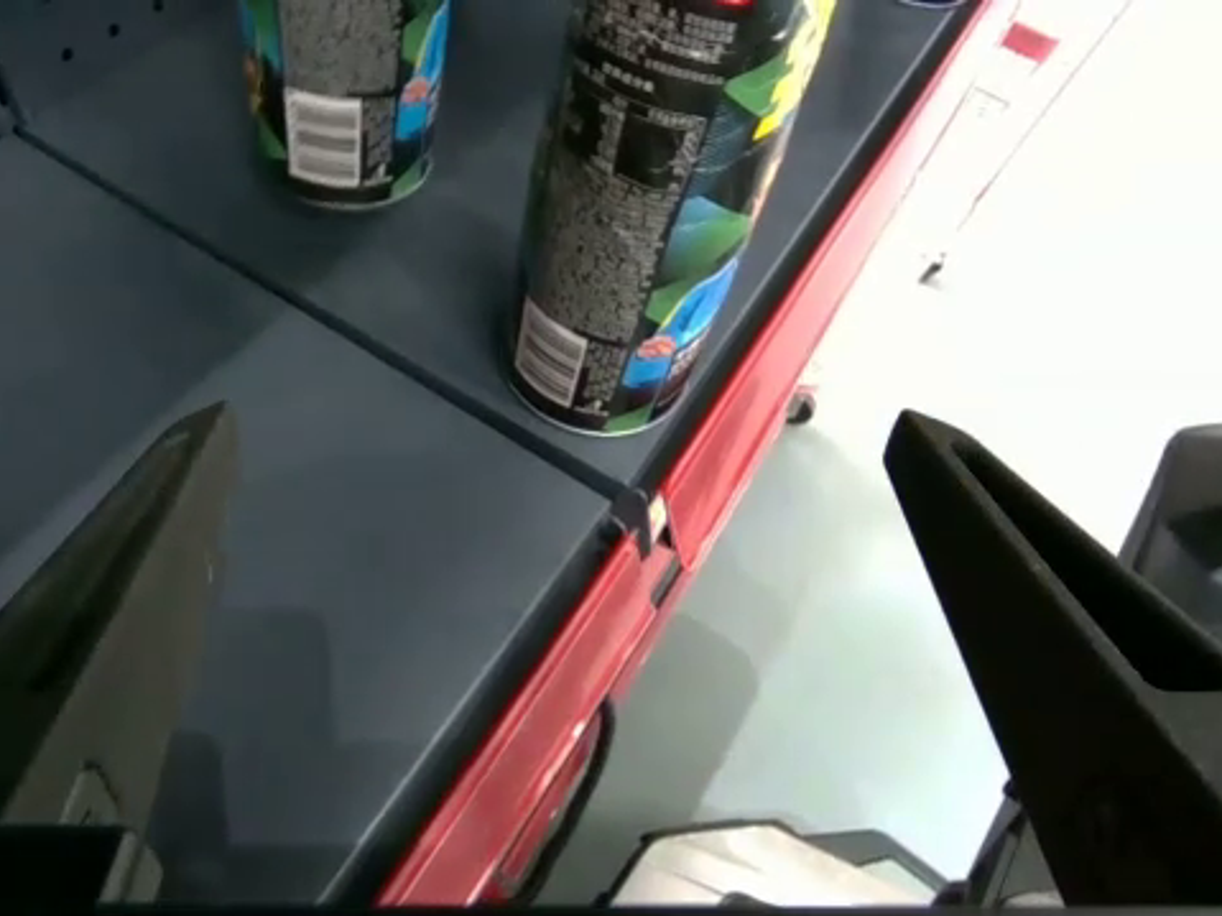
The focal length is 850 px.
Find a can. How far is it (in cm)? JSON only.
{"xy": [687, 67], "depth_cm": 18.3}
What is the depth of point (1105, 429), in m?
1.476
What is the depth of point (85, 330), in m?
0.290
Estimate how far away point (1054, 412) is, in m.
1.486
